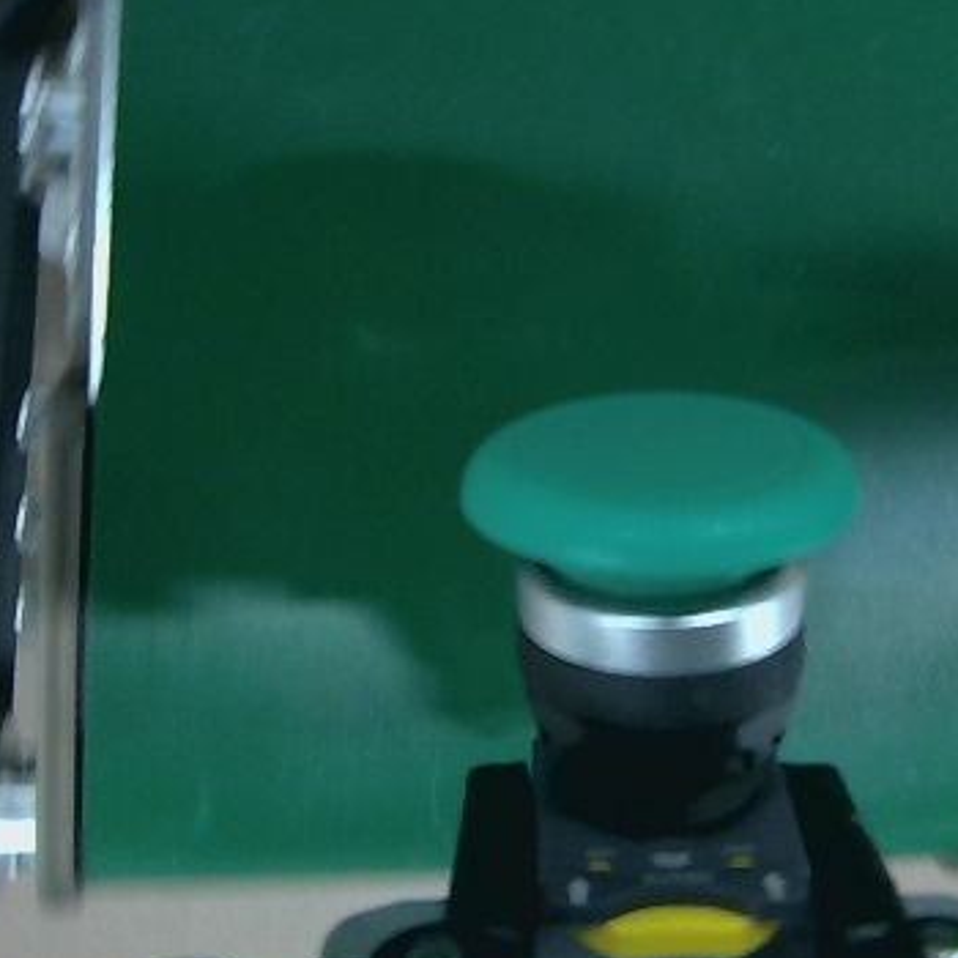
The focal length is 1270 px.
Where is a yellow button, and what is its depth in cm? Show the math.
Pixel: (663, 931)
Endpoints: (578, 936), (775, 930)
Span in pixels = √((775 - 578)² + (936 - 930)²) = 197 px
True span ≈ 1.9 cm
Distance from the camera = focal length · true span / span in pixels = 1270 · 1.9 / 197 = 12.2 cm
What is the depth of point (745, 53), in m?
0.176
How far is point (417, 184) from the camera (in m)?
0.172
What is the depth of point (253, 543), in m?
0.179
